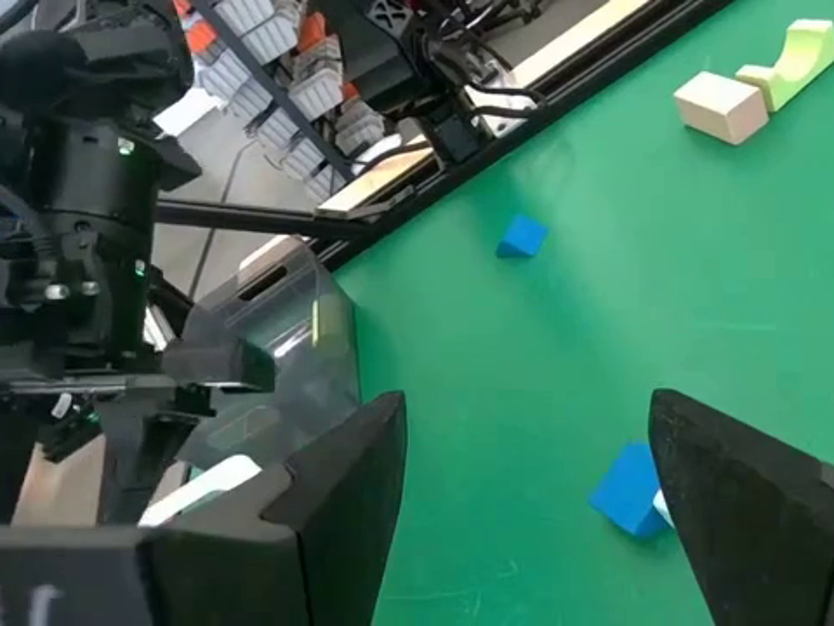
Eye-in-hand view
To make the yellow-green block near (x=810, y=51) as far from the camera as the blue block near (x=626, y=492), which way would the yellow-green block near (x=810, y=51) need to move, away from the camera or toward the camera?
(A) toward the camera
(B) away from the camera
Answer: (A) toward the camera
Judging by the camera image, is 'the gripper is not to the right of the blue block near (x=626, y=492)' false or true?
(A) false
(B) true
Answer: (B) true
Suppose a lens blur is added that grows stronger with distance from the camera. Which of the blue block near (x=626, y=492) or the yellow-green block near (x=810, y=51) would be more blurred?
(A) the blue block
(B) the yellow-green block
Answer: (B) the yellow-green block
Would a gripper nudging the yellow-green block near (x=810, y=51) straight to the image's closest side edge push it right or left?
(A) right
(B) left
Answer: (A) right
